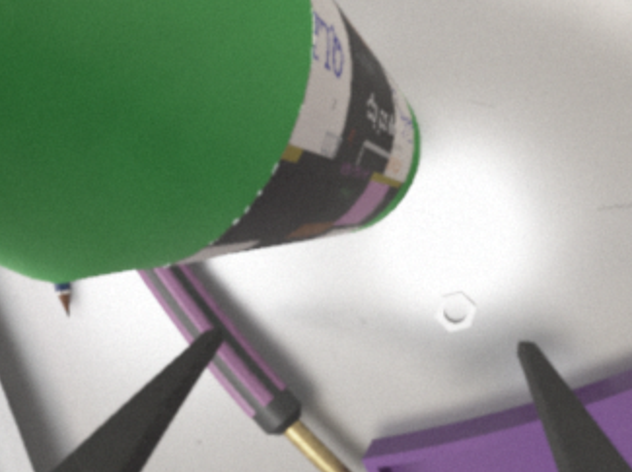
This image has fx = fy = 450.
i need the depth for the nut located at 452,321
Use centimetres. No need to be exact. ~12 centimeters
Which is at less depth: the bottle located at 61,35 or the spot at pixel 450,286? the bottle located at 61,35
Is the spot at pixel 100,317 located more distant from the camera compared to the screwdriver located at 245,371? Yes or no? yes
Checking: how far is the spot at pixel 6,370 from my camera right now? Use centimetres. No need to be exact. ~21 centimeters
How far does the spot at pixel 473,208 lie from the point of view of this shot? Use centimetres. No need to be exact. ~12 centimeters
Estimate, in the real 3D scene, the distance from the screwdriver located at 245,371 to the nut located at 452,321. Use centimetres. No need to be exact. ~6 centimeters
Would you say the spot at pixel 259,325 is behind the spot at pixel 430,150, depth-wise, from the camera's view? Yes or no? yes
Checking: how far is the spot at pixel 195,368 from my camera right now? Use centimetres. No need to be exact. ~11 centimeters
